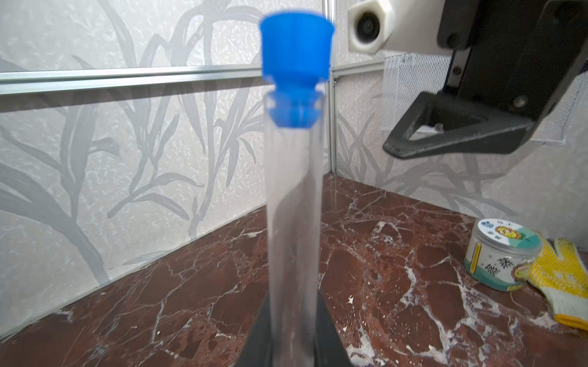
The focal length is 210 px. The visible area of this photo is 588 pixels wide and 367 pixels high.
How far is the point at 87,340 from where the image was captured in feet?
1.15

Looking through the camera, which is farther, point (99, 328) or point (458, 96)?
point (99, 328)

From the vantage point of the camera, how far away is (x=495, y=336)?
29.5cm

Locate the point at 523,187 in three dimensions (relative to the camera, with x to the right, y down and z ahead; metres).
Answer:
(0.568, 0.012, 0.507)

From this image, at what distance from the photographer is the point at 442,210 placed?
57.0 centimetres

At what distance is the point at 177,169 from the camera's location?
54.2 centimetres

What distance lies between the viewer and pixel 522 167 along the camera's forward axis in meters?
0.50

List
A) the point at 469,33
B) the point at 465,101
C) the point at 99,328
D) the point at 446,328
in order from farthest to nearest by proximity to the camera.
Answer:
1. the point at 99,328
2. the point at 446,328
3. the point at 465,101
4. the point at 469,33

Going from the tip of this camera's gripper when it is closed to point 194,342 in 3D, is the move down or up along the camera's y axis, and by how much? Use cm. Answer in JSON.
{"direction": "down", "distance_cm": 19.0}

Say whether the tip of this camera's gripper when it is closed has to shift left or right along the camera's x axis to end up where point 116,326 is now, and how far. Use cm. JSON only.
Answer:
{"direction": "left", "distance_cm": 31.5}

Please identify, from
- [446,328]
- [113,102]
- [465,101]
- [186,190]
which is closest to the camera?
[465,101]

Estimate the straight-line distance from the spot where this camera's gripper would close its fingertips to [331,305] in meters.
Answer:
0.31

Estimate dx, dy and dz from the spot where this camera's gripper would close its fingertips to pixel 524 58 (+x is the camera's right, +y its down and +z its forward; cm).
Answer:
(12.5, -11.3, 1.6)

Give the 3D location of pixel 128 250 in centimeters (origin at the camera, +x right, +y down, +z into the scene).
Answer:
(-40.4, 15.8, 50.4)

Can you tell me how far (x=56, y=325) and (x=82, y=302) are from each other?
0.04 meters

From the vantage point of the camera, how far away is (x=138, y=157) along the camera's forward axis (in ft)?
1.58

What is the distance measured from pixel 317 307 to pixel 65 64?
1.897 feet

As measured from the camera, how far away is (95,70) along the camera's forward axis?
15.05 inches

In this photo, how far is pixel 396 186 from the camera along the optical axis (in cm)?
75.1

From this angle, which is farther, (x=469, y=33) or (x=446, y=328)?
(x=446, y=328)

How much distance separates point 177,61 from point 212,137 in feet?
0.60

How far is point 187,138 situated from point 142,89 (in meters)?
0.13

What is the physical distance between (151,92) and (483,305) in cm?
75.2

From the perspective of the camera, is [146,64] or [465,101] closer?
[465,101]

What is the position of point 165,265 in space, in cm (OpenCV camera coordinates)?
(-30.3, 18.5, 48.8)

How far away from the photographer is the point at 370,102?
734 mm

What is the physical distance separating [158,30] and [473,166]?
851 mm
